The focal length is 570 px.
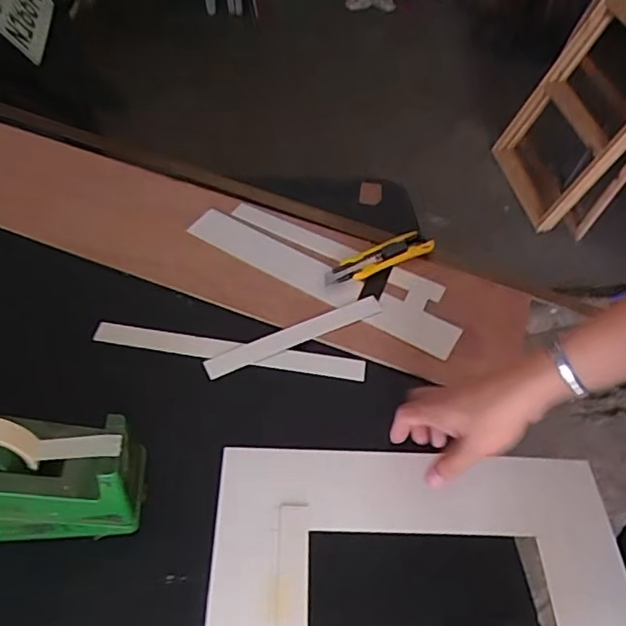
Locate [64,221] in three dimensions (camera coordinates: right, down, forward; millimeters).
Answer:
(-310, -115, 717)

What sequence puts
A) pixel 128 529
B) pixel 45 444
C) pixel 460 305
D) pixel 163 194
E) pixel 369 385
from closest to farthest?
1. pixel 45 444
2. pixel 128 529
3. pixel 369 385
4. pixel 460 305
5. pixel 163 194

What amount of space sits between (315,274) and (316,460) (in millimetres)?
237

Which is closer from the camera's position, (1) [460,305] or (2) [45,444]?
(2) [45,444]

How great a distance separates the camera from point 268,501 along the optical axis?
521 millimetres

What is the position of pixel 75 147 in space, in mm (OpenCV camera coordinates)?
(-352, -245, 848)

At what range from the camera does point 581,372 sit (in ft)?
1.427

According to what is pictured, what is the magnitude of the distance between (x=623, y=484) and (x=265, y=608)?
1.209 m

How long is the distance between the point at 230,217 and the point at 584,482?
0.510 m

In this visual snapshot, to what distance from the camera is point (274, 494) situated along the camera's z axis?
52.5 centimetres

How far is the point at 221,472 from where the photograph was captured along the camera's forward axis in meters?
0.540

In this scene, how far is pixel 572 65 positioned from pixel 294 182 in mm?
1606

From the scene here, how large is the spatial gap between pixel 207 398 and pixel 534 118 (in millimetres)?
1939

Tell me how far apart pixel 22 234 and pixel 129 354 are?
23.6 centimetres

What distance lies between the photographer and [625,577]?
1.692ft

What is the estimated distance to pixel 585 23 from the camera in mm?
1846

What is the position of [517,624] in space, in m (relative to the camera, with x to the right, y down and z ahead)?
(0.170, 0.258, 0.476)

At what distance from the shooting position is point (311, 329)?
25.54 inches

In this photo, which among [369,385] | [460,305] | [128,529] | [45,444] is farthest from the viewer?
[460,305]

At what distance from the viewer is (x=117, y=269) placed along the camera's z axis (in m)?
0.696

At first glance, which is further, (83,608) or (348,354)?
(348,354)

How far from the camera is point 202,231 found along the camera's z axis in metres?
0.732

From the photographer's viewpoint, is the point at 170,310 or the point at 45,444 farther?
the point at 170,310
